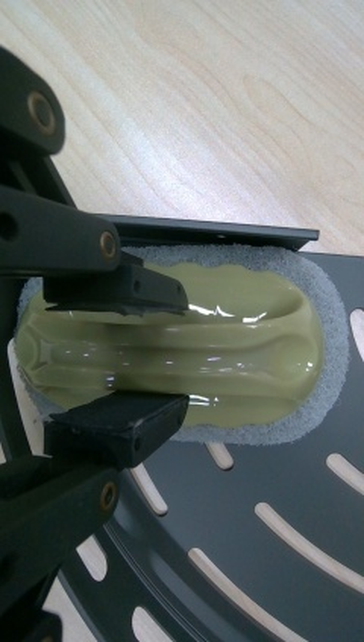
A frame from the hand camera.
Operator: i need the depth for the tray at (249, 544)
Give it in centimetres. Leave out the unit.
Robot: 15.4
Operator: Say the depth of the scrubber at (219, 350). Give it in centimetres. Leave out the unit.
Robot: 9.2
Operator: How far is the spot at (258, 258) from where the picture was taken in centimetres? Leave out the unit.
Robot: 12.0
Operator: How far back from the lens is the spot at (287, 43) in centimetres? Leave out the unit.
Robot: 14.3
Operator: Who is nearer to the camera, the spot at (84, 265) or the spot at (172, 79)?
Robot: spot at (84, 265)
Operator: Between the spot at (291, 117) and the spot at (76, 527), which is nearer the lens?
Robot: spot at (76, 527)
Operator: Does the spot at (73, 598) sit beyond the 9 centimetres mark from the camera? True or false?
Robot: true
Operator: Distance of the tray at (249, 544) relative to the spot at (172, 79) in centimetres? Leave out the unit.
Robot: 22.1
